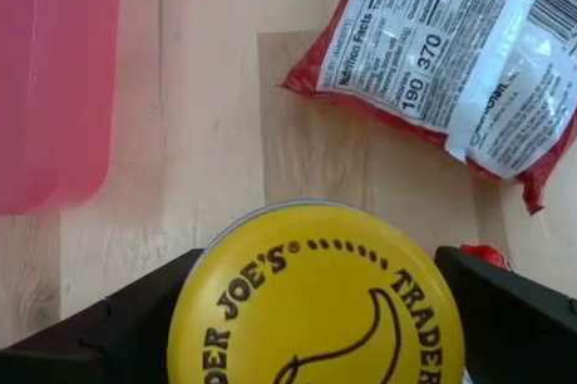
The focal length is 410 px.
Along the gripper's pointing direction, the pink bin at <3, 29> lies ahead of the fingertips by 9.8 centimeters.
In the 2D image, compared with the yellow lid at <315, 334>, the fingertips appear higher.
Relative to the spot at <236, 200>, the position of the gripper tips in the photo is lower.
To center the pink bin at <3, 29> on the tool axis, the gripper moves 14.0 centimeters to the left and 6.4 centimeters up.
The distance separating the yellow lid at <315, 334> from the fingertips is 4.0 centimeters.
